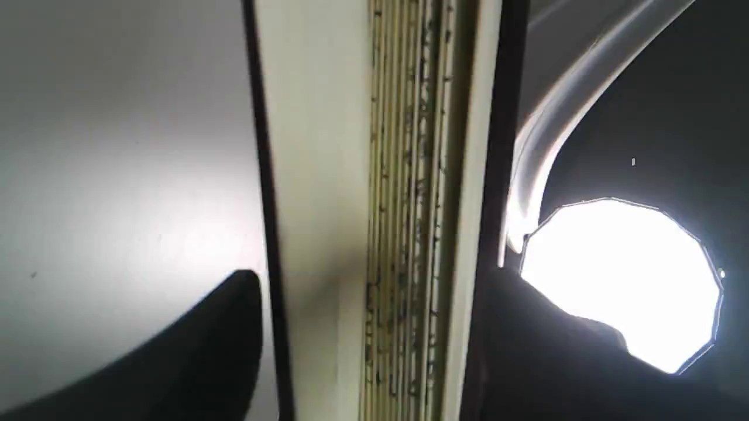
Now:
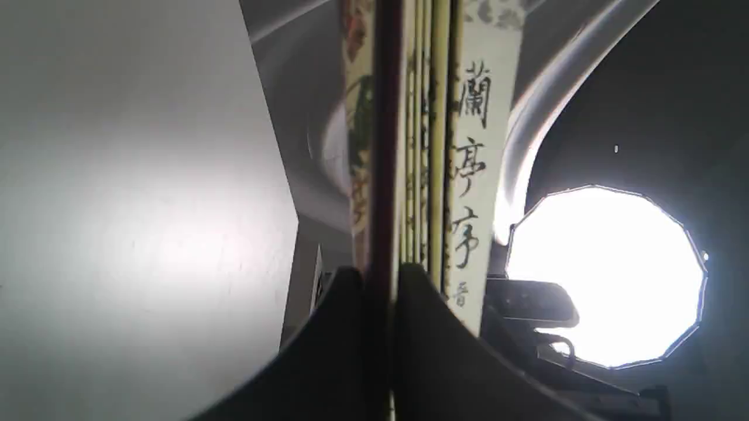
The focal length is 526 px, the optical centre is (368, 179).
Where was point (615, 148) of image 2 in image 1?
[633, 161]
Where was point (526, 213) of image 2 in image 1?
[541, 223]
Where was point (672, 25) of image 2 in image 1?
[693, 38]
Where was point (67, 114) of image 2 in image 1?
[98, 107]
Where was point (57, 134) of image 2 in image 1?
[88, 126]
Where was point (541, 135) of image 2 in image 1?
[559, 144]
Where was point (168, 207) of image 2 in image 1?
[189, 202]
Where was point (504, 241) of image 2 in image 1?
[518, 249]
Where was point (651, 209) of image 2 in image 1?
[667, 223]
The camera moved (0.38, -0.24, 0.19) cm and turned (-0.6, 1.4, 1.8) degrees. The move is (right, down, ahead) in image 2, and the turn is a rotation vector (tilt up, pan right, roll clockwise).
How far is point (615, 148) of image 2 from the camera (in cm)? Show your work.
Same point in image 1: (633, 161)
Lens distortion: small
Without the rotation = (633, 161) rotated by (0.6, -1.4, -1.8) degrees = (616, 148)
Parallax in x = 616 - 615 = 1 px, too small to triangulate
Depth by eye ≈ 376.7 cm
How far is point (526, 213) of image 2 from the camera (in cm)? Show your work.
Same point in image 1: (541, 223)
Lens distortion: small
Without the rotation = (541, 223) rotated by (0.6, -1.4, -1.8) degrees = (528, 212)
Parallax in x = 528 - 526 = 2 px, too small to triangulate
Depth by eye ≈ 282.4 cm
